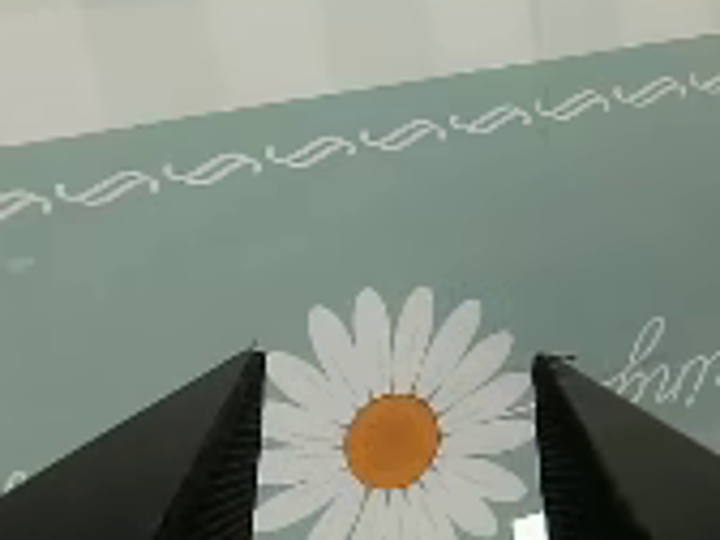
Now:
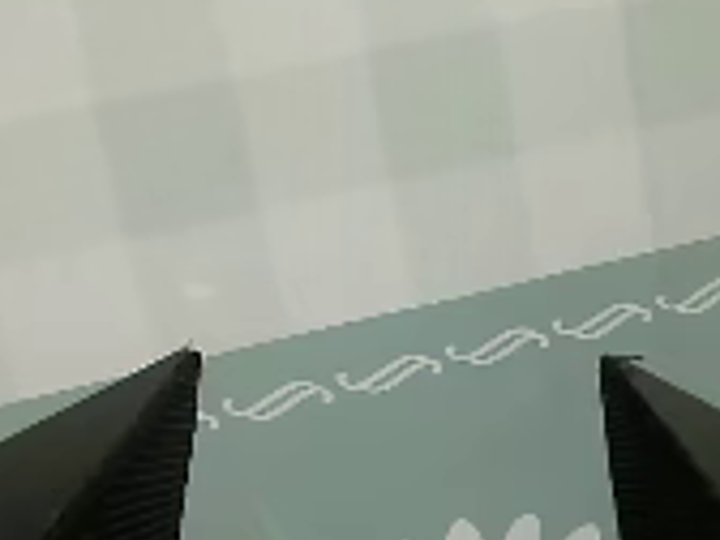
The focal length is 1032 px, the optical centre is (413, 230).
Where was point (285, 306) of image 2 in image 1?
[222, 82]
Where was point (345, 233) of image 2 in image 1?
[277, 21]
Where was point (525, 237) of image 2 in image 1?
[428, 40]
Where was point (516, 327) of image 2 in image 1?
[418, 119]
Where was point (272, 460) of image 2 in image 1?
[205, 223]
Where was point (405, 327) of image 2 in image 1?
[325, 111]
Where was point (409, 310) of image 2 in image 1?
[329, 96]
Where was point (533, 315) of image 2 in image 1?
[433, 109]
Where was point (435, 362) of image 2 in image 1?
[349, 144]
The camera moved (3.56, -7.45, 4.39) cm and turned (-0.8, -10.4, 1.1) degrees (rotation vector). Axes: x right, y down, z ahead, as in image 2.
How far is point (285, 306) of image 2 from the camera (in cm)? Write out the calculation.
Same point in image 1: (222, 82)
Lens distortion: small
Without the rotation = (222, 82) rotated by (0.8, 10.4, -1.1) degrees = (408, 72)
Shift in y = 72 - 306 = -234 px
Pixels from centre = 72 - 230 = -158 px
Depth = (focal length * move down - pixels from centre * move ahead) / shift = (1032 * (-7.45) - (-158) * 4.39) / (-234) = (-7688.4 - (-693.62)) / (-234) = -6994.78 / (-234) = 29.9 cm
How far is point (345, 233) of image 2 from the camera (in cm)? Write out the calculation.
Same point in image 1: (277, 21)
Lens distortion: small
Without the rotation = (277, 21) rotated by (0.8, 10.4, -1.1) degrees = (461, 8)
Shift in y = 8 - 233 = -225 px
Pixels from centre = 8 - 230 = -222 px
Depth = (focal length * move down - pixels from centre * move ahead) / shift = (1032 * (-7.45) - (-222) * 4.39) / (-225) = (-7688.4 - (-974.58)) / (-225) = -6713.82 / (-225) = 29.8 cm
